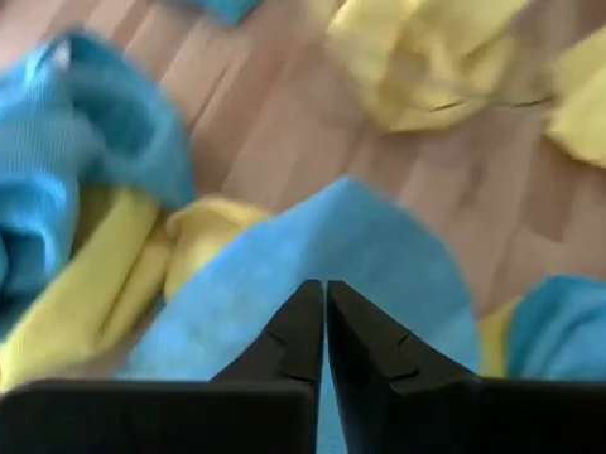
How much more depth does point (232, 29) have than point (13, 191)?
Looks like 0.148 meters.
Please report the distance between the lens and point (133, 299).
Its depth is about 0.257 meters.
Say how far point (13, 191) is from point (139, 228).
It comes to 0.074 meters.
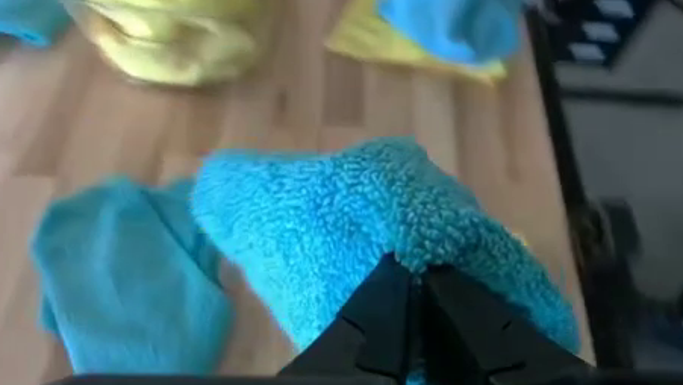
How much more depth does point (333, 87) have than point (614, 364)?
Looks like 0.137 meters.
Please report the distance between the lens and point (320, 252).
Its depth is about 0.118 meters.
Say how far point (255, 258) is from point (320, 252).
It comes to 0.025 meters.
